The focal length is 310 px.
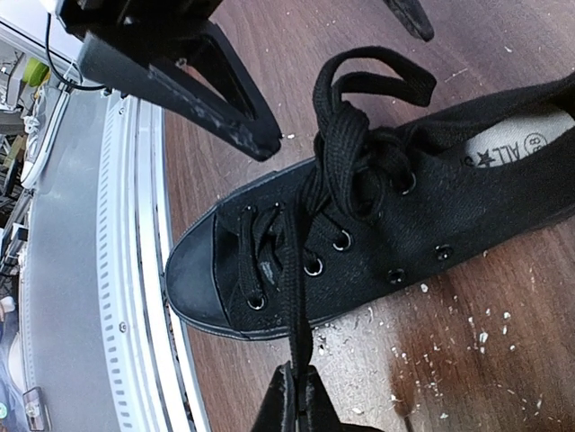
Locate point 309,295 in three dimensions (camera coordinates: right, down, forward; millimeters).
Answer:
(7, 34, 125)

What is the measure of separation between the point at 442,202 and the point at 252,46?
0.24 m

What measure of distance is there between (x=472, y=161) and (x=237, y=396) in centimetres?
19.5

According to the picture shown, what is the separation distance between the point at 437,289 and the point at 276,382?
9.7cm

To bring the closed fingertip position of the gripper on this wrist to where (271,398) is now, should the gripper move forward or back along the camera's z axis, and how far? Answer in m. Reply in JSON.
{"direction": "back", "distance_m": 0.021}

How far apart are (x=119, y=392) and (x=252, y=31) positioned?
1.242ft

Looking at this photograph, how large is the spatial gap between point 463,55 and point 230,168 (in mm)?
184

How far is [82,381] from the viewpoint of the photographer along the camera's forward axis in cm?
26.6

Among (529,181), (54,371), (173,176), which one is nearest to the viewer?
(529,181)

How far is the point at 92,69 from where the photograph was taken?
8.2cm

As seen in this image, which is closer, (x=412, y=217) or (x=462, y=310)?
(x=412, y=217)

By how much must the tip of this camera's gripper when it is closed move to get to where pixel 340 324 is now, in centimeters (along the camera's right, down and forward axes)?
(2.4, 0.5, 6.5)

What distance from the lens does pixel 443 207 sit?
0.09 metres

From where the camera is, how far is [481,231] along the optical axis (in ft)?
0.31

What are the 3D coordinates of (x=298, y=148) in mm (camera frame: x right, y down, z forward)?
(4, -44, 200)

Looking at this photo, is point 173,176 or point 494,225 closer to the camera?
point 494,225

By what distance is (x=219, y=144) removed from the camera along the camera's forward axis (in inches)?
9.46

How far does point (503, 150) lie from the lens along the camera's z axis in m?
0.12

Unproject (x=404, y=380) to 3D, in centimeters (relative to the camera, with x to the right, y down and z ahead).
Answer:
(5.7, 8.4, 13.2)

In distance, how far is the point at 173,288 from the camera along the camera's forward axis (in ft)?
0.52

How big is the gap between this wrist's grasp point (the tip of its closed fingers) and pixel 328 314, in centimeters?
4.1

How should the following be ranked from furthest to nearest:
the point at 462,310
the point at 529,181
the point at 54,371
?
1. the point at 54,371
2. the point at 462,310
3. the point at 529,181

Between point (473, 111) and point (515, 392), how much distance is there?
0.13 metres

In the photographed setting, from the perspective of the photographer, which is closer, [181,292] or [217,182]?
[181,292]

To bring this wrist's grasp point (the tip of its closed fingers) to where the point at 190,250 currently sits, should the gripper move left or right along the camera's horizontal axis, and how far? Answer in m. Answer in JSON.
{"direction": "left", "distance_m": 0.057}

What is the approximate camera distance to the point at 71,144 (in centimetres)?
45.4

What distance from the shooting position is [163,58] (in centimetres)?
9.0
